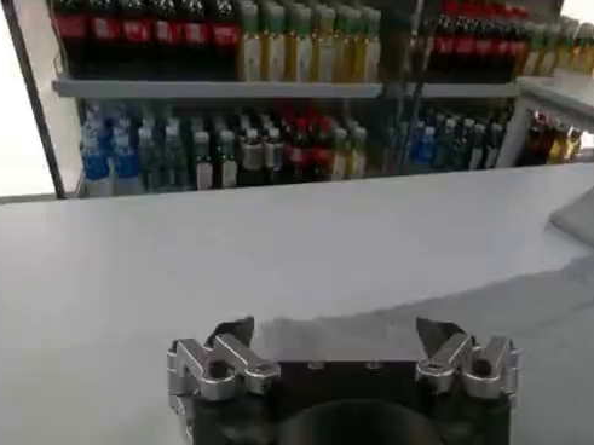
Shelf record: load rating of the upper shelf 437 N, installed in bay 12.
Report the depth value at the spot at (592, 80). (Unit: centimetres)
118.3 cm.
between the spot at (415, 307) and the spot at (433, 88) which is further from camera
The spot at (433, 88).
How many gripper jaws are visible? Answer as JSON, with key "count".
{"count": 2}
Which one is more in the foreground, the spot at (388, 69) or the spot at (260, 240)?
The spot at (260, 240).
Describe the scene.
A black and silver gripper points over a broad white surface with a grey area nearer the camera. Behind it, shelves hold rows of bottles, including dark ones with red labels, yellowish ones and blue ones.
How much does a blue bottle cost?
Can't tell from the photo.
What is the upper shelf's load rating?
The upper shelf's load rating is 437 N.
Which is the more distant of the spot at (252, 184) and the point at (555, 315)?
The spot at (252, 184).
